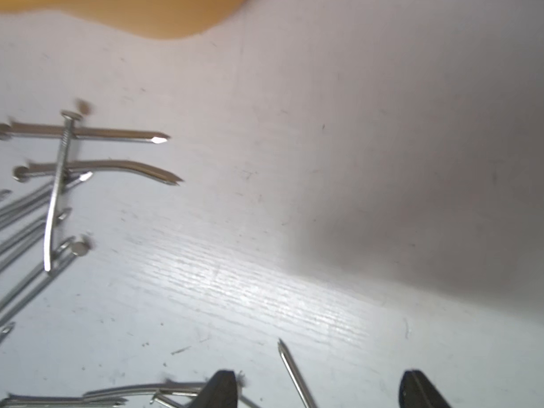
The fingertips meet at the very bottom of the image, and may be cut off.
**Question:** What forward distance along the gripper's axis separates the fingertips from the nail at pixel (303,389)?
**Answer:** About 3.1 centimeters.

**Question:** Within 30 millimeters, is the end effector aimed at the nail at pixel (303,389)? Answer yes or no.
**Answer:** No.

